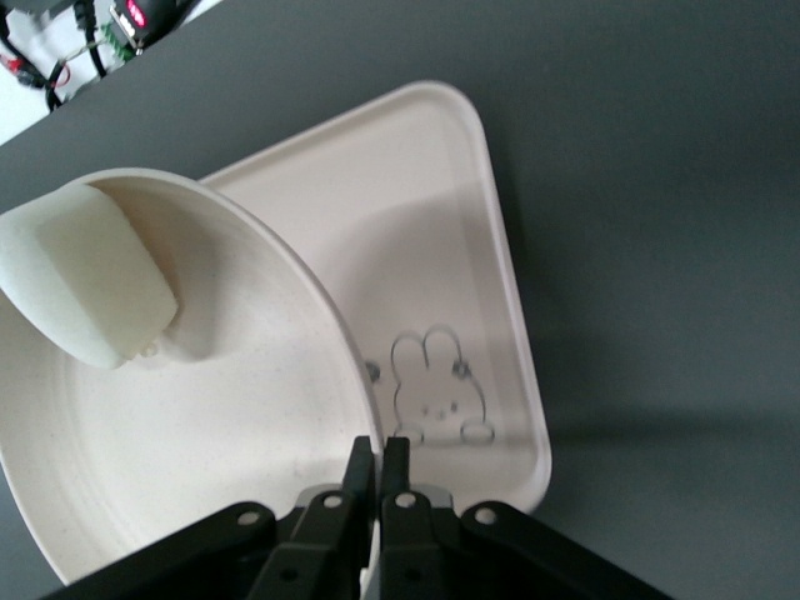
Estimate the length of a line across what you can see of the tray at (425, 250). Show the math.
True size ≈ 20.7 cm
Opposite edges: (324, 125), (549, 446)
Size in the image = √((549 − 324)² + (446 − 125)²) = 392 px
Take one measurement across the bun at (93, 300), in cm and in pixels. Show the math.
True size ≈ 6.3 cm
Opposite edges: (31, 203), (130, 357)
Size in the image = √((130 − 31)² + (357 − 203)²) = 183 px
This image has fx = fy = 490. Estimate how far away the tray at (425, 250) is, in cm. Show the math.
Distance = focal length × true size / size in the image = 490 × 20.7 / 392 = 25.9 cm
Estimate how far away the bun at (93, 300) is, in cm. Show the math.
Distance = focal length × true size / size in the image = 490 × 6.3 / 183 = 16.9 cm
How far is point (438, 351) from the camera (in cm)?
25.7
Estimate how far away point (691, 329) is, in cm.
20.5
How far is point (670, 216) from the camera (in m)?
0.206
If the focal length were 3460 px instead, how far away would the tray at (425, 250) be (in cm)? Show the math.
Distance = focal length × true size / size in the image = 3460 × 20.7 / 392 = 182.7 cm
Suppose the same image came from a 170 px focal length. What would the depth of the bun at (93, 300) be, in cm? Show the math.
Distance = focal length × true size / size in the image = 170 × 6.3 / 183 = 5.9 cm
